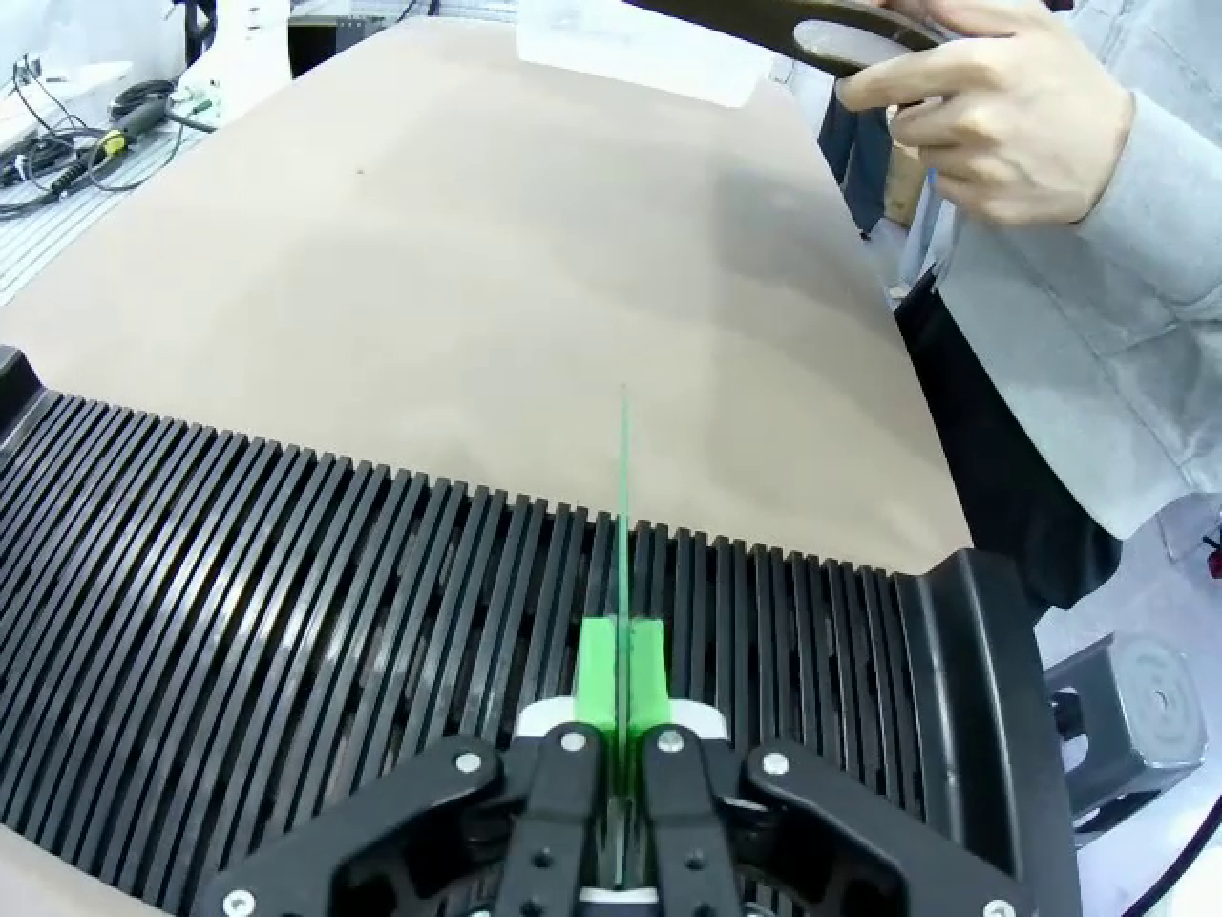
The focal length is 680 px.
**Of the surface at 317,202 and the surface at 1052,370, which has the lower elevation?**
It's the surface at 317,202.

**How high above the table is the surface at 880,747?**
It's 2.2 cm up.

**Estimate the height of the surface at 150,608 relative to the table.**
Its height is 2.0 cm.

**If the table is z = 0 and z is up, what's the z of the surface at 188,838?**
Its height is 2.1 cm.

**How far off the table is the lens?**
It's 22.4 cm up.

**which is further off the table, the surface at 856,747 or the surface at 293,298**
It's the surface at 856,747.

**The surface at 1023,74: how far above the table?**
Its height is 21.2 cm.

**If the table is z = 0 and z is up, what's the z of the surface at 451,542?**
It's 1.7 cm up.

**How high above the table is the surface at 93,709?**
Its height is 2.2 cm.

